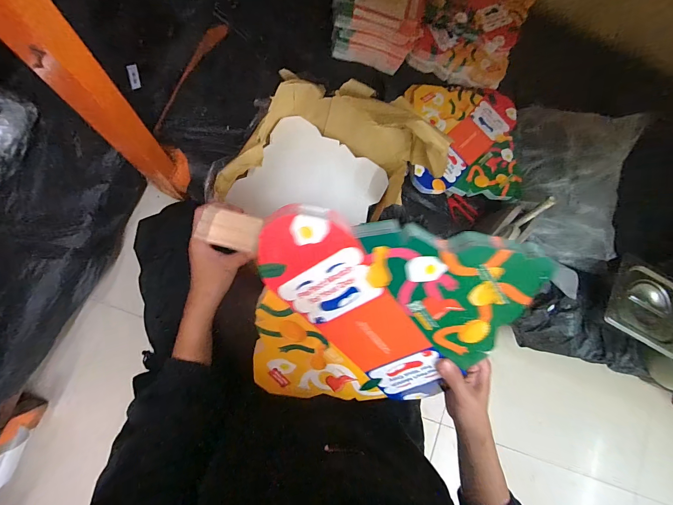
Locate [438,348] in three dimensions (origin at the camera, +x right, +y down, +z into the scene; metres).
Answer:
(0.106, 0.100, 0.333)

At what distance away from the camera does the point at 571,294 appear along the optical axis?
70.2 centimetres

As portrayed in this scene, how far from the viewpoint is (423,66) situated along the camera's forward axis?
778 millimetres

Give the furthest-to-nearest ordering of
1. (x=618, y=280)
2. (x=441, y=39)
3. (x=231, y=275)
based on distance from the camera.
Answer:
1. (x=441, y=39)
2. (x=618, y=280)
3. (x=231, y=275)

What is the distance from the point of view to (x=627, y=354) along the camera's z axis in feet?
2.363

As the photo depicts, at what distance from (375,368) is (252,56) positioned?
73.0 cm

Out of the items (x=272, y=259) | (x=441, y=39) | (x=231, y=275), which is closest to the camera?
(x=272, y=259)

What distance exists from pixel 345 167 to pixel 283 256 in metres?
0.389

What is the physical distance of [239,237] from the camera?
0.347m

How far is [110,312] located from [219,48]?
0.666 m

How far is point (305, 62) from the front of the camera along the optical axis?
2.512 feet

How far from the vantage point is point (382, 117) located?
480 millimetres

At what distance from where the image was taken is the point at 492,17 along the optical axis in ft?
2.573

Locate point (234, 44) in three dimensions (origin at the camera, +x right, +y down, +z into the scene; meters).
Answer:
(-0.229, -0.467, 0.719)

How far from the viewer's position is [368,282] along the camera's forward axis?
11.35 inches

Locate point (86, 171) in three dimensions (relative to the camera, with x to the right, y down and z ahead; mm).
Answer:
(-481, -155, 617)

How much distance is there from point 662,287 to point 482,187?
425 mm

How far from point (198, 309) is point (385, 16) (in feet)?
2.270

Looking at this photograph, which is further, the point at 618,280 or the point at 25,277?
the point at 618,280

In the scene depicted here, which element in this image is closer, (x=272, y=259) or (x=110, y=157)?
(x=272, y=259)

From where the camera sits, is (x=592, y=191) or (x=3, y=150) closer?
(x=3, y=150)

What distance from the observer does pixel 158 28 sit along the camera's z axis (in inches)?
27.05

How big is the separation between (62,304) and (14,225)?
174mm
